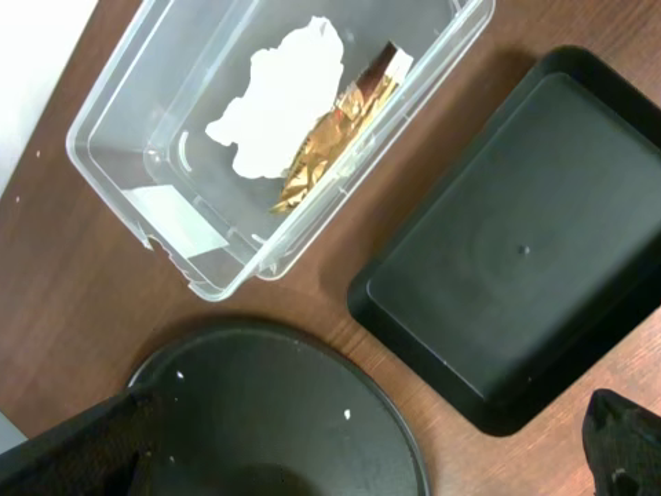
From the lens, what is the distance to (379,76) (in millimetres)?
351

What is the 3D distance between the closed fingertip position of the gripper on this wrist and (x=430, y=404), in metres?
0.357

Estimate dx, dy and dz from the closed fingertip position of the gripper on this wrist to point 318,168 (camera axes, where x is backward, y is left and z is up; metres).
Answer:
(-0.291, 0.017, 0.102)

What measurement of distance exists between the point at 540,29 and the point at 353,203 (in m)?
0.211

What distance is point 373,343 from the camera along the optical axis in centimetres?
43.1

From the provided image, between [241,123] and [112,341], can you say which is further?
[112,341]

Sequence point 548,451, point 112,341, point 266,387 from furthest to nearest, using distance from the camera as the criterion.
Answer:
point 112,341
point 266,387
point 548,451

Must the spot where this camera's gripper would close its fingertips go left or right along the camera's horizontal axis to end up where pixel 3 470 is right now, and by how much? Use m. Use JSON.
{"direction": "left", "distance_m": 0.052}

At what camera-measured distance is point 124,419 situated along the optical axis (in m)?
0.086

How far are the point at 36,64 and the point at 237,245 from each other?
27.8 centimetres

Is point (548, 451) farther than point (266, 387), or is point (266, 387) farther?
point (266, 387)

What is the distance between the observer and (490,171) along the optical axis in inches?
14.45

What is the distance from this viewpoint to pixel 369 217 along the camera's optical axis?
412mm

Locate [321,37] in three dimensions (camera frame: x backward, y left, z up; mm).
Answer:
(-350, 6, 164)

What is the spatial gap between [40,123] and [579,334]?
1.951 ft

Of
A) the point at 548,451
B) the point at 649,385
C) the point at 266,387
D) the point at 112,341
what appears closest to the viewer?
the point at 649,385

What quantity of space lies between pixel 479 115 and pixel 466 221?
0.090 meters

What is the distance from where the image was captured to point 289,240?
0.429 metres

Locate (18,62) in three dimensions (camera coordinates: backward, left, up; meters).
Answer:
(-0.459, 0.302, 0.180)

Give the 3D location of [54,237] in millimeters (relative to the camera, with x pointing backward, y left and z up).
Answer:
(-542, 316, 12)

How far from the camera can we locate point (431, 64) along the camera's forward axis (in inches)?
12.45

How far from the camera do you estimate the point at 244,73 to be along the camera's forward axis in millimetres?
426

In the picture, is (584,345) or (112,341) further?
(112,341)

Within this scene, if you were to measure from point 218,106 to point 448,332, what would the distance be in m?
0.306

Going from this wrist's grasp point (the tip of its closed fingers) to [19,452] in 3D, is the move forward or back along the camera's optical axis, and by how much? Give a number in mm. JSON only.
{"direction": "back", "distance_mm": 26}

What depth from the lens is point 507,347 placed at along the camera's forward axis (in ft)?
1.269

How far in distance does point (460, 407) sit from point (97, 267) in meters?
0.421
